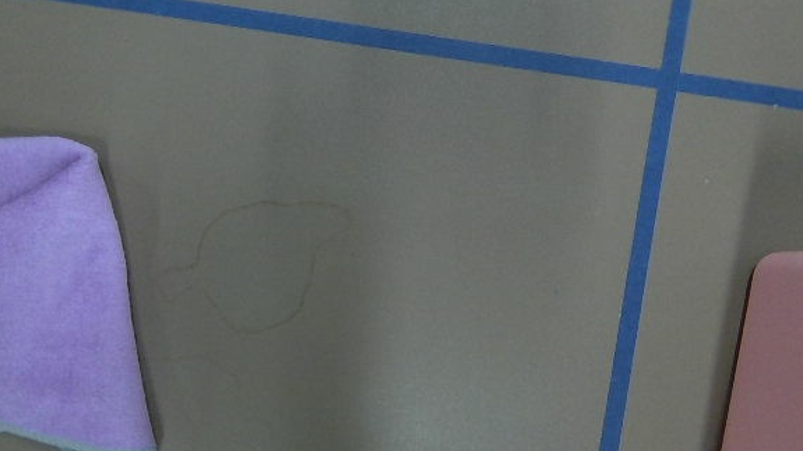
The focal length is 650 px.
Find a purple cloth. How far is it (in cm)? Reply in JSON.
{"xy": [41, 345], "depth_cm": 32.2}
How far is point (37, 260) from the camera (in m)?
0.316
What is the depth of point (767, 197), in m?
0.333
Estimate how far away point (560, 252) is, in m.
0.336
